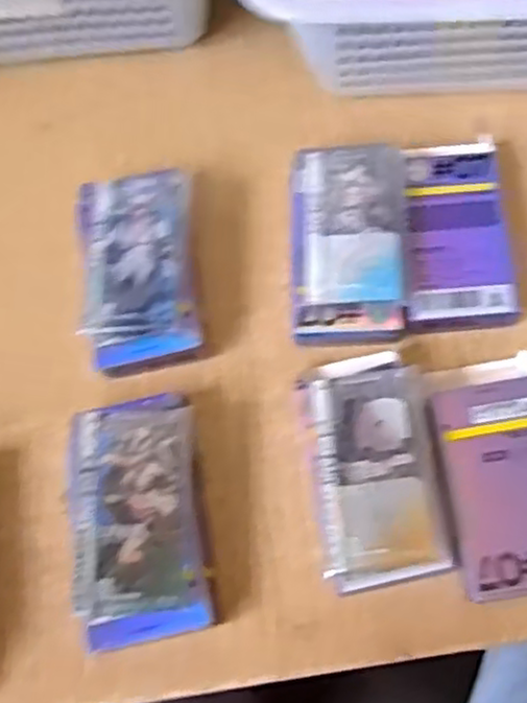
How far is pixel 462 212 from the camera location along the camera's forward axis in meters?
0.432

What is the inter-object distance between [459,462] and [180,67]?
1.100 feet

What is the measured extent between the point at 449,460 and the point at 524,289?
123mm

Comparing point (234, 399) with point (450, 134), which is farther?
point (450, 134)

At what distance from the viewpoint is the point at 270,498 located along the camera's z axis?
0.403m

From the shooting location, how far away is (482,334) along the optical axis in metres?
0.424

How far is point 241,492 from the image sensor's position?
0.407 meters

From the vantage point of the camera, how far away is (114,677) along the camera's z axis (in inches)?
14.86

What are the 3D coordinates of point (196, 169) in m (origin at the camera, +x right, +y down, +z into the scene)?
(-0.040, -0.115, 0.499)

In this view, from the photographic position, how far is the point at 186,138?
0.507 m

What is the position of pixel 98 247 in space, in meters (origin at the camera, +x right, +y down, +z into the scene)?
(-0.091, -0.058, 0.451)

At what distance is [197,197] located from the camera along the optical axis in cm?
49.0

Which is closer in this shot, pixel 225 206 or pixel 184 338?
pixel 184 338

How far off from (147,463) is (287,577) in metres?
0.093

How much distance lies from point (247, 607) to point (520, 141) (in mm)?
331

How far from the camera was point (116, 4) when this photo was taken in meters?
0.487

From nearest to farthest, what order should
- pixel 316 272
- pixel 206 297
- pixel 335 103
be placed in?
pixel 316 272 < pixel 206 297 < pixel 335 103

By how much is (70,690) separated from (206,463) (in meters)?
0.131

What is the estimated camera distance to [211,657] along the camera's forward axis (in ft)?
1.227

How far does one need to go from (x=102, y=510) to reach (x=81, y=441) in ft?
0.122

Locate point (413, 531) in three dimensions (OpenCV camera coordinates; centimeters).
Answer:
(7.4, 8.8, 35.3)

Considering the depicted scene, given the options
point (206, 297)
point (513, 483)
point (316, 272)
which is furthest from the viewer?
point (206, 297)
